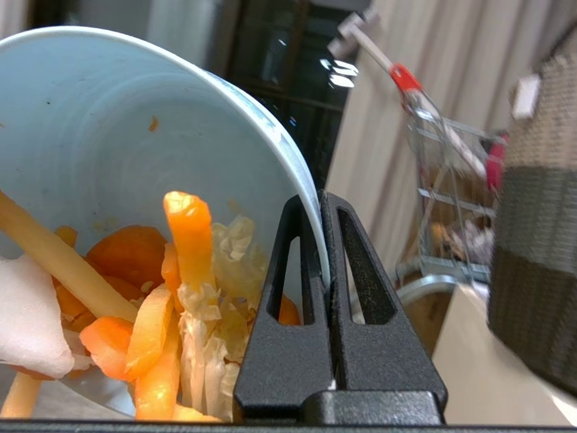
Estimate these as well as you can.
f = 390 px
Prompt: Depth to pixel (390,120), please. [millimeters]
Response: 1612 millimeters

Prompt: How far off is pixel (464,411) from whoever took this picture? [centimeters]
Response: 73.0 centimeters

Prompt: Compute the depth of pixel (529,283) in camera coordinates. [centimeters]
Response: 50.5 centimeters

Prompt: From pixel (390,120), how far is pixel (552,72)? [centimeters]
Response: 114.3 centimeters

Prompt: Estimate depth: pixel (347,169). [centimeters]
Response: 168.1 centimeters

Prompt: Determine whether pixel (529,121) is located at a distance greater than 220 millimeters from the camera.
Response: yes

